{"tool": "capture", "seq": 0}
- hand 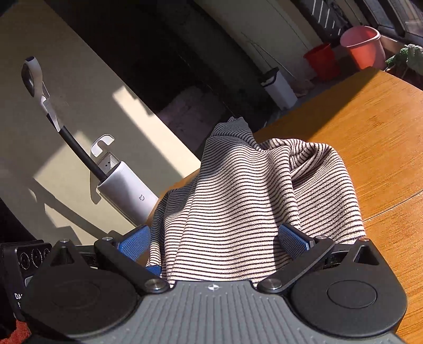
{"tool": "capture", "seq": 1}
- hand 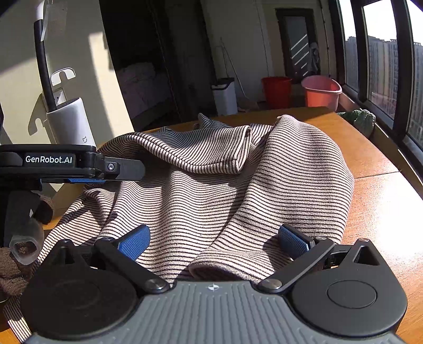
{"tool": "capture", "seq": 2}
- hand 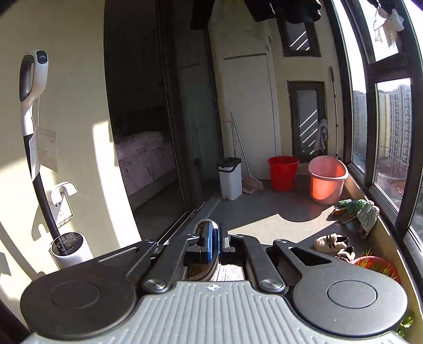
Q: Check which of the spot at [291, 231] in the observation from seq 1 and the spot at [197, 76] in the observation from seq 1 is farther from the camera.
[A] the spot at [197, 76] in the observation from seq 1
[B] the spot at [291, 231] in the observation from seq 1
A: [A] the spot at [197, 76] in the observation from seq 1
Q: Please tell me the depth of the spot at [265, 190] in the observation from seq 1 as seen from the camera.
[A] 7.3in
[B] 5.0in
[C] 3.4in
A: [A] 7.3in
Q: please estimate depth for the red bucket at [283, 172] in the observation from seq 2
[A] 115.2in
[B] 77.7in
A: [B] 77.7in
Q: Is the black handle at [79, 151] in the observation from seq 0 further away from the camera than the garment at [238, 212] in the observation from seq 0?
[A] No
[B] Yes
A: [B] Yes
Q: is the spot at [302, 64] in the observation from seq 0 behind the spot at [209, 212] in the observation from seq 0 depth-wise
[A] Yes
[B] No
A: [A] Yes
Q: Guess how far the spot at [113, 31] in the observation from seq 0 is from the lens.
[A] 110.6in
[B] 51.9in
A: [B] 51.9in
